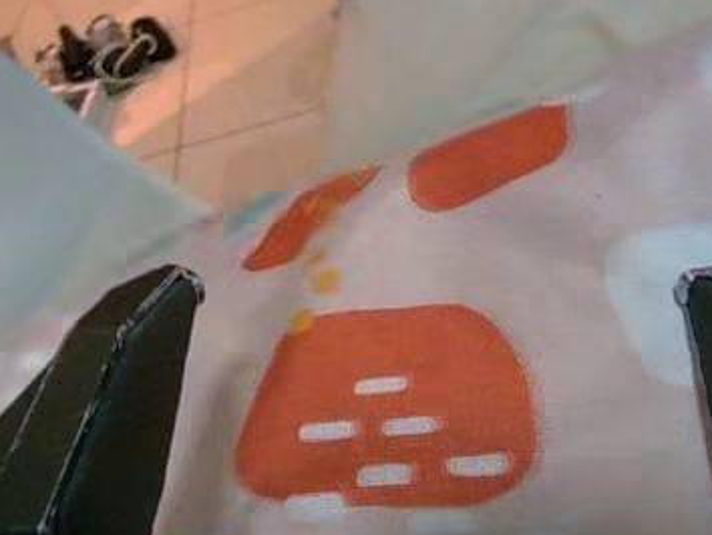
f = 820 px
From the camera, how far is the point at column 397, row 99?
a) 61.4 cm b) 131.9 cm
a)
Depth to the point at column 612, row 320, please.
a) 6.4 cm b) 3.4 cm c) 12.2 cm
c)
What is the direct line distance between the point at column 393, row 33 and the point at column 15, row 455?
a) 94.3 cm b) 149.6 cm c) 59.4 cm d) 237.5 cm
c)
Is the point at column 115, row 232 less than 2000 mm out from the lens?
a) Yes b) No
a)
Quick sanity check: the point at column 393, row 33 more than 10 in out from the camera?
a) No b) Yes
b)
